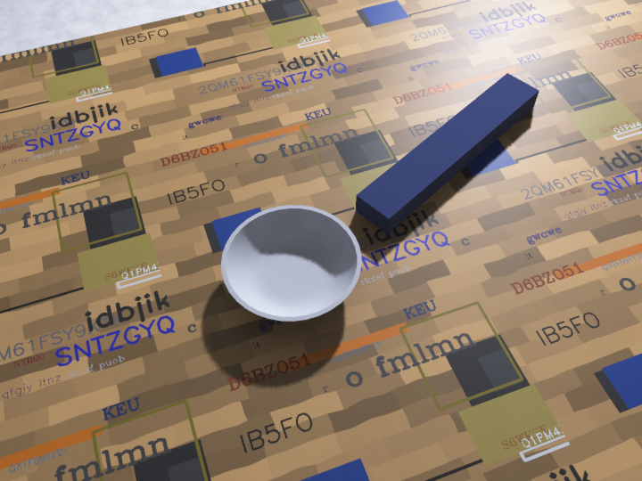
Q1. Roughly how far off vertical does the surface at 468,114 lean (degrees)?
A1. 90

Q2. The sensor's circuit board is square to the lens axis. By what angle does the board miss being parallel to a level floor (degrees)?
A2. 36

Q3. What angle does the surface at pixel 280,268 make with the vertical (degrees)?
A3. 90

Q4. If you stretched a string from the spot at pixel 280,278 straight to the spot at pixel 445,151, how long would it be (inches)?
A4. 6.1

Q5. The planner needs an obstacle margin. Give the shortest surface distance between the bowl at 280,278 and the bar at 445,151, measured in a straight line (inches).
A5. 1.0

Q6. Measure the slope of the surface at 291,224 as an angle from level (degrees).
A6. 49

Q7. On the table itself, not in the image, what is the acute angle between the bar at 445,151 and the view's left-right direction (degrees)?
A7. 45

